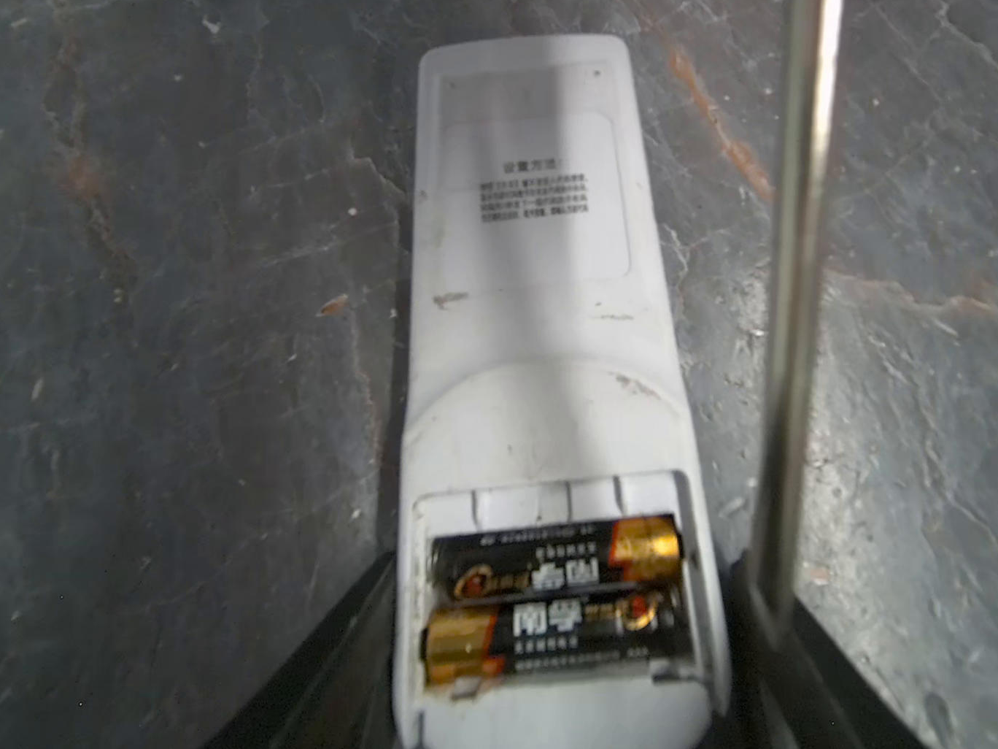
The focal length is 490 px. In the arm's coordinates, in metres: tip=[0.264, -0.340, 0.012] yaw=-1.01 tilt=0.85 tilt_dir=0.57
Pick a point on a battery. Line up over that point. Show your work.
Battery: at (610, 553)
Where the gripper would land: (564, 587)
Gap right in the picture ≈ 0.008 m
Gap up in the picture ≈ 0.005 m
Picture right, in the arm's axes = (cos(yaw), sin(yaw)) = (cos(-1.01), sin(-1.01)) = (0.532, -0.847)
Picture up, in the arm's axes = (-sin(yaw), cos(yaw)) = (0.847, 0.532)
Move = gap right × picture right + gap up × picture up = 0.008 × (0.532, -0.847) + 0.005 × (0.847, 0.532) = (0.008, -0.004) m
Goal = tip + move = (0.264, -0.340) + (0.008, -0.004) = (0.272, -0.344) m
Distance to move = √(0.008² + (-0.004)²) = 0.009 m
Lined up to begin with (within 0.02 m)? 0.009 < 0.02, so yes
